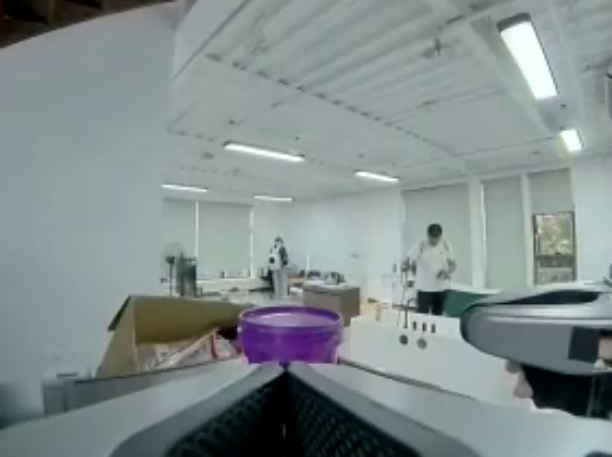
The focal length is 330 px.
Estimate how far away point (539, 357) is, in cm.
13.7
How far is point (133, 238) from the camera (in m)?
1.568
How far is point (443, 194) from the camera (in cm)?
486.0
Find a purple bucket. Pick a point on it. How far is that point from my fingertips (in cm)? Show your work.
Where the fingertips would meet: at (301, 347), depth ≈ 11.0 cm
Purple bucket: at (290, 334), depth ≈ 43.7 cm
Forward = object depth − fingertip depth = 43.7 − 11.0 = 32.7 cm
Right of the fingertips ≈ 0.8 cm
Down from the fingertips ≈ 13.8 cm
Distance = √(forward² + right² + down²) = √(32.7² + 0.8² + 13.8²) = 35.5 cm
